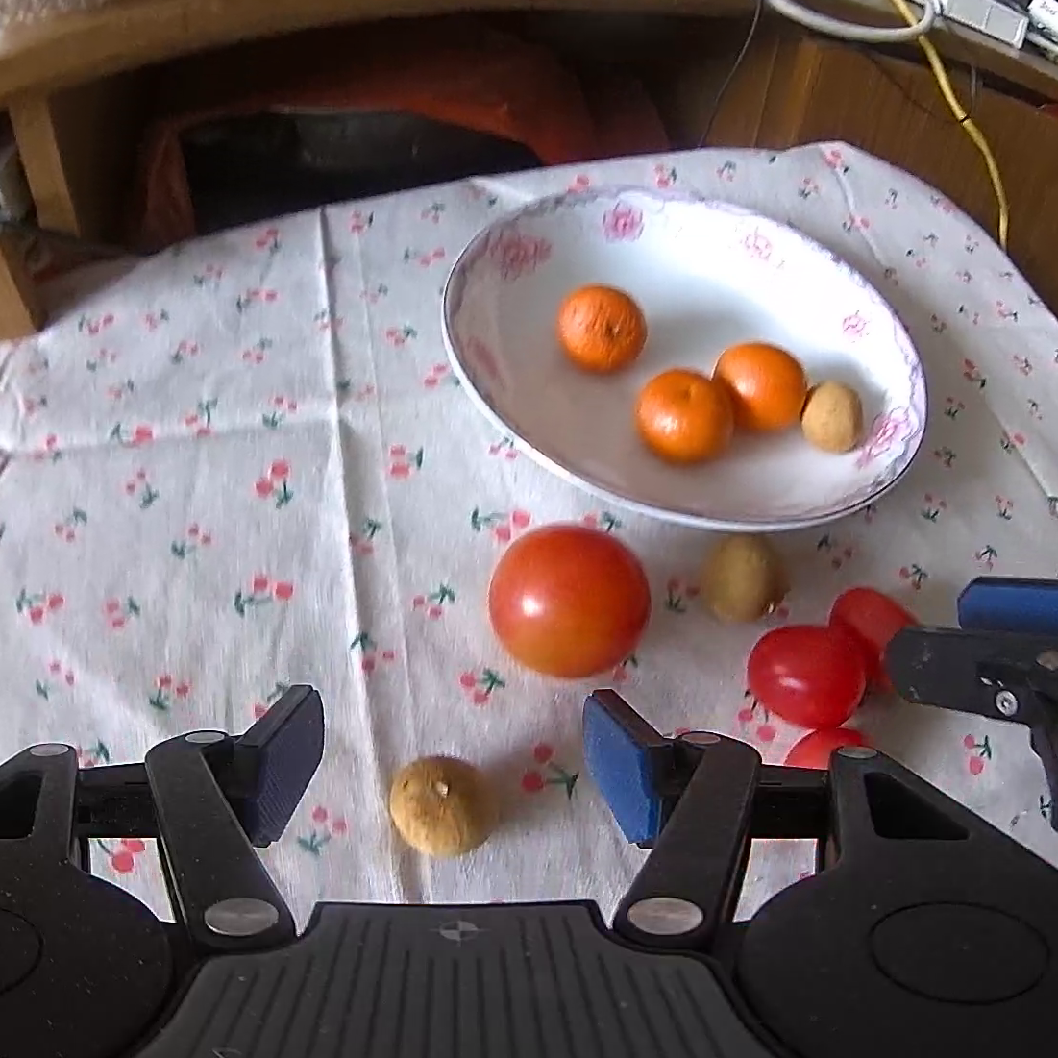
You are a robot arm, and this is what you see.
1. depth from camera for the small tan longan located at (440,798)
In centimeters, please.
Around 16.4 cm.
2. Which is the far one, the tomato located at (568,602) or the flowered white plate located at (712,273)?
the flowered white plate
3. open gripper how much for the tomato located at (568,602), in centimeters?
4.3 cm
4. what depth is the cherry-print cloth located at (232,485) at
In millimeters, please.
Close to 242 mm.
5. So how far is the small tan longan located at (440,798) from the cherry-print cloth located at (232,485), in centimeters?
About 13.4 cm, straight-line.
